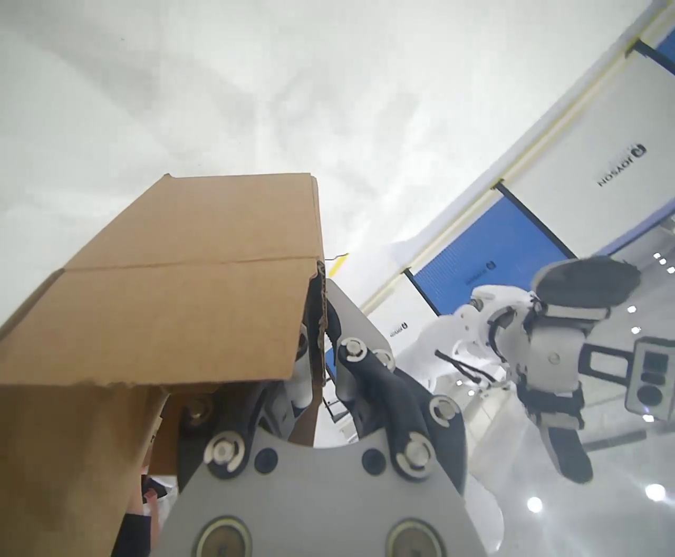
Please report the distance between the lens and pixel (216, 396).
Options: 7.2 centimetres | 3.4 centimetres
7.2 centimetres
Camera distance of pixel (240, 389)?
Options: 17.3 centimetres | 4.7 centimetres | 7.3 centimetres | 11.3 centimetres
7.3 centimetres
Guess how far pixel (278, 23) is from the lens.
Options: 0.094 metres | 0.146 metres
0.146 metres
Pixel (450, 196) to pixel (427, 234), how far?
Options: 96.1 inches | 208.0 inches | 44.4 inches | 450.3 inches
96.1 inches
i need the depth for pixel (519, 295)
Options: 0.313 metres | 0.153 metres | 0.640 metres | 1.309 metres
0.313 metres
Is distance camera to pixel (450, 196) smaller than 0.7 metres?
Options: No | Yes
Yes
